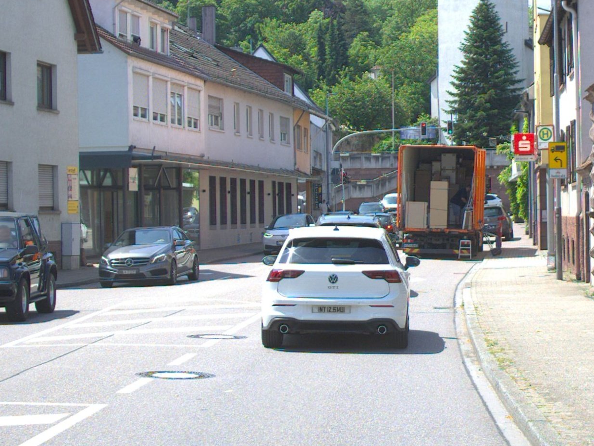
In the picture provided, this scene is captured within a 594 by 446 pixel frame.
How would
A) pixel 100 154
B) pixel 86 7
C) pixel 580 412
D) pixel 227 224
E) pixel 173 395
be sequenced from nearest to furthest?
pixel 580 412 → pixel 173 395 → pixel 86 7 → pixel 100 154 → pixel 227 224

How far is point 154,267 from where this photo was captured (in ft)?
130

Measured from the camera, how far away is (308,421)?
496 inches

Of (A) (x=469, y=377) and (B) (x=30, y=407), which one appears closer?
(B) (x=30, y=407)

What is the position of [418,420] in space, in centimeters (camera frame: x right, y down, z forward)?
(94, 152, 1268)

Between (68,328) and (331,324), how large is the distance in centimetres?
559

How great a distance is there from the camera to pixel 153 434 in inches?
466

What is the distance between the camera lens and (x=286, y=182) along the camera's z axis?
3131 inches

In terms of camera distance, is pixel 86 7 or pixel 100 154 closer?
pixel 86 7

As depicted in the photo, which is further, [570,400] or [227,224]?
[227,224]

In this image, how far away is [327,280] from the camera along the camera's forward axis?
61.7ft

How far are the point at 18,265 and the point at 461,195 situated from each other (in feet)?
109

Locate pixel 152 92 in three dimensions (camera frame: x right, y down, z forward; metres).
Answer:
(-4.90, -4.41, 56.14)

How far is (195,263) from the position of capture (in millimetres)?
40606

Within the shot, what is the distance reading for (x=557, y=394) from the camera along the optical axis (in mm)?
13681

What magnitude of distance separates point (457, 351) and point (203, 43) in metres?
58.7

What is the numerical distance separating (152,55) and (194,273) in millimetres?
17069

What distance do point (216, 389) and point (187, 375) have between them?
4.85ft

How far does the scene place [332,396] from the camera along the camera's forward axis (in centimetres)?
1446

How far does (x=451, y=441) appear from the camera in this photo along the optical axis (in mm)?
11654

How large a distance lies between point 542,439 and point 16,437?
12.0 ft

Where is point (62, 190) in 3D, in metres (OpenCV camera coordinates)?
(-6.79, -0.94, 48.08)

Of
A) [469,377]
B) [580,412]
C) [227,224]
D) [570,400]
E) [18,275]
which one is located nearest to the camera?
[580,412]
